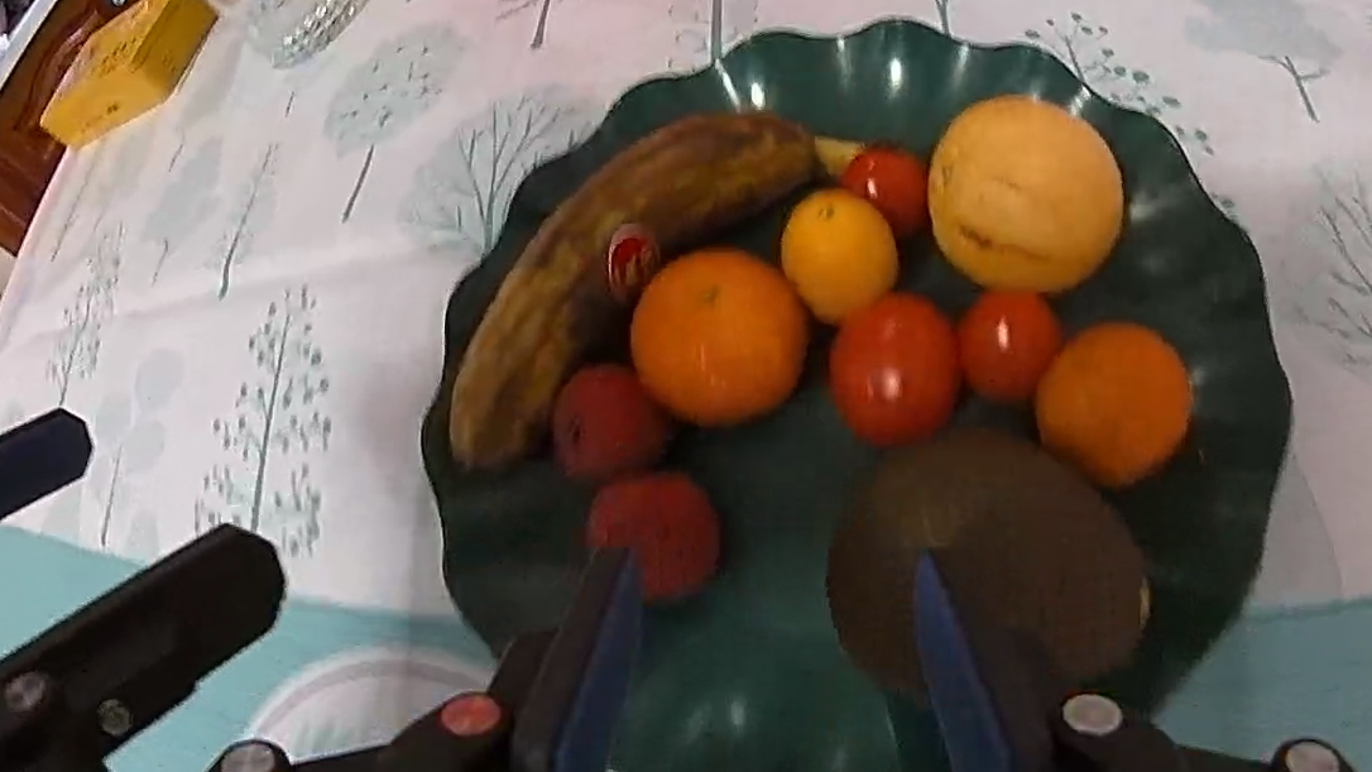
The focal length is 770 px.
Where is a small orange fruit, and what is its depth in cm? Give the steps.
Position in the image: (722, 331)
Opposite edges: (719, 248), (719, 425)
Apparent size = 425 - 248 = 177 px
Real size: about 4.6 cm
Depth = focal length * real size / apparent size = 770 * 4.6 / 177 = 20.0 cm
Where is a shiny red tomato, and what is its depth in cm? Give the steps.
Position in the image: (890, 354)
Opposite edges: (830, 376), (957, 362)
Apparent size = sqrt((957 - 830)^2 + (376 - 362)^2) = 128 px
Real size: about 3.2 cm
Depth = focal length * real size / apparent size = 770 * 3.2 / 128 = 19.2 cm
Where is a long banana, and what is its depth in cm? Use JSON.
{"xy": [708, 171], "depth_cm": 22.0}
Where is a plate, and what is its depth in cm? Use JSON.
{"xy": [749, 719], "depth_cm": 18.1}
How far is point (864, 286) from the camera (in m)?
0.198
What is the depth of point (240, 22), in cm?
34.3
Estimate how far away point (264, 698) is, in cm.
21.7
